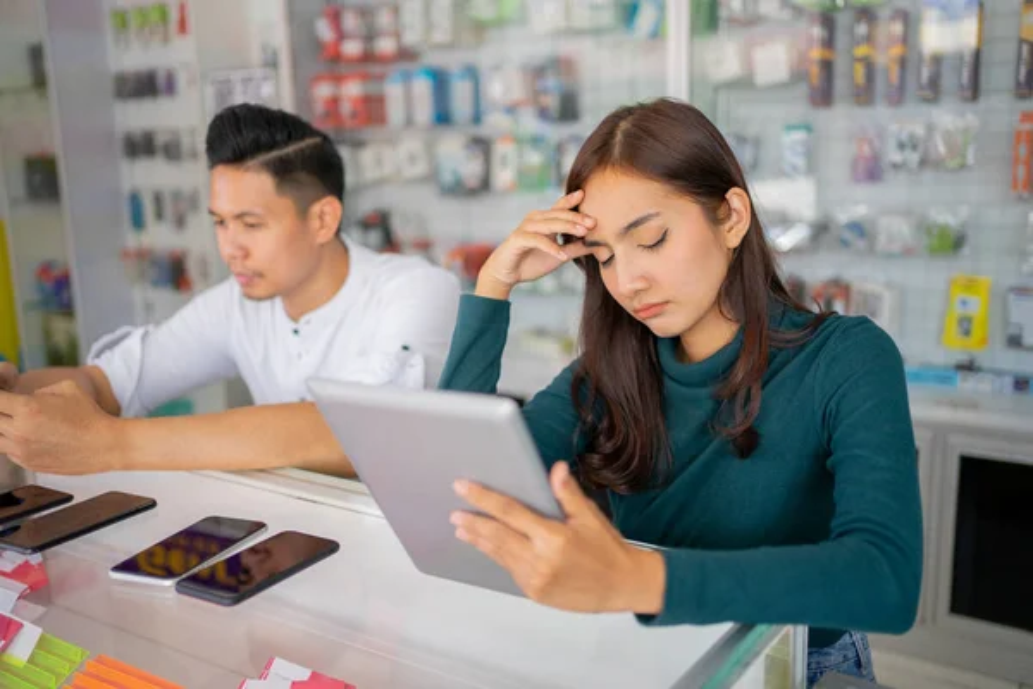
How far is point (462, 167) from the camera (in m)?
3.633
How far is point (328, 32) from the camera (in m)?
3.816
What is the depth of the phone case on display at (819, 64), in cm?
286.9
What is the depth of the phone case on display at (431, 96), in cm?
363.3
